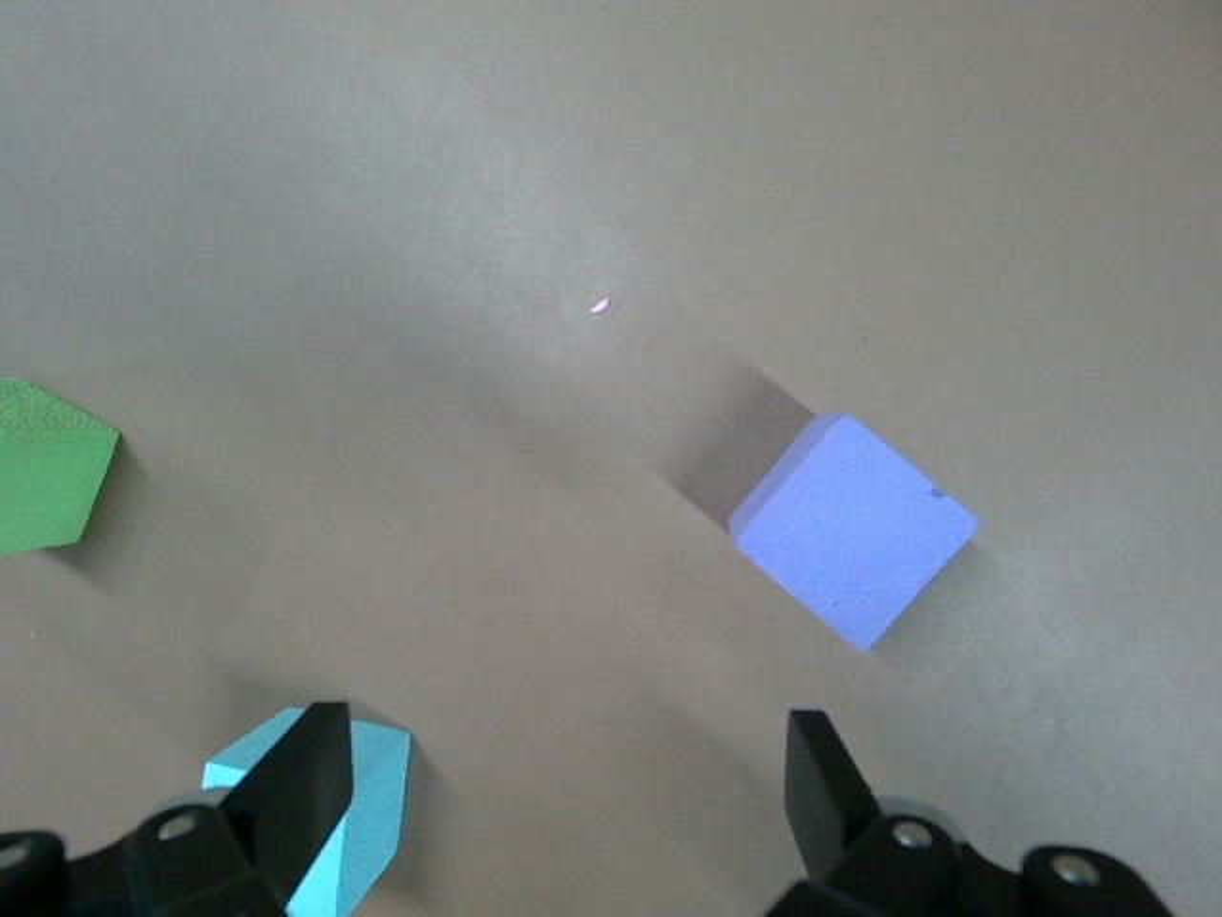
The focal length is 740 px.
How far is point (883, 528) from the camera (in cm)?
24.9
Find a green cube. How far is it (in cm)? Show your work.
Pixel: (46, 490)
Endpoints: (61, 400), (61, 545)
Apparent span = 545 - 400 = 145 px
Physical span ≈ 6.9 cm
Depth = focal length * physical span / apparent span = 740 * 6.9 / 145 = 35.2 cm
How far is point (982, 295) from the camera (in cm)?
30.0
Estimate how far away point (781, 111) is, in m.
0.31
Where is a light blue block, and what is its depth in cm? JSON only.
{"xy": [375, 812], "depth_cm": 31.2}
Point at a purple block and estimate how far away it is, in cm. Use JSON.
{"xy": [850, 530], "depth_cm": 25.1}
